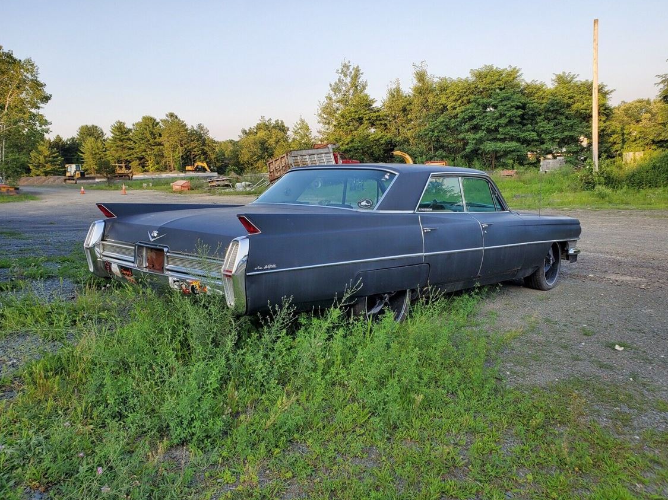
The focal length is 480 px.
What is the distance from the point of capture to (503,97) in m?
34.4

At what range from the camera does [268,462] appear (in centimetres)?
212

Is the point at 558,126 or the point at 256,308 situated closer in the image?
the point at 256,308

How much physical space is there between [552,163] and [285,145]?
2989 cm

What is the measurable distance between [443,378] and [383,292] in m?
0.85

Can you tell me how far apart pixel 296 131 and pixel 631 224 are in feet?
116

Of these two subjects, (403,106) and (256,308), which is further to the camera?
(403,106)

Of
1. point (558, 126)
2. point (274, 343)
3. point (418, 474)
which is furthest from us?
point (558, 126)

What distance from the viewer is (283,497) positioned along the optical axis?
6.27 ft

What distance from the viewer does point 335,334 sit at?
3.07 metres

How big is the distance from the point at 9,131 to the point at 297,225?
40.0 metres

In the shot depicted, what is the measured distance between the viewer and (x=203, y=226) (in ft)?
10.6

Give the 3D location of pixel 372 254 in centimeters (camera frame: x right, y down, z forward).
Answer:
(27, 3, 335)

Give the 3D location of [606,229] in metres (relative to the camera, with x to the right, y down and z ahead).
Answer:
(6.24, -0.46, 10.96)

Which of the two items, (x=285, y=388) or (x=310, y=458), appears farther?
(x=285, y=388)

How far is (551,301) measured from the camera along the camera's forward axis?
16.4 feet

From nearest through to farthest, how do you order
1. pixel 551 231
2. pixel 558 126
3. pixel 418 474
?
1. pixel 418 474
2. pixel 551 231
3. pixel 558 126

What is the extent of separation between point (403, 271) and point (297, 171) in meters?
1.61

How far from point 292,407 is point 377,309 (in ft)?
4.60

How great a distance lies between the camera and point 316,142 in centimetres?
4352

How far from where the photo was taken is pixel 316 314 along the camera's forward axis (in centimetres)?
348

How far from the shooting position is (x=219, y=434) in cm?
226

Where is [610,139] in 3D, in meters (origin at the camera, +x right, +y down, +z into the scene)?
(21.06, -8.48, 36.44)
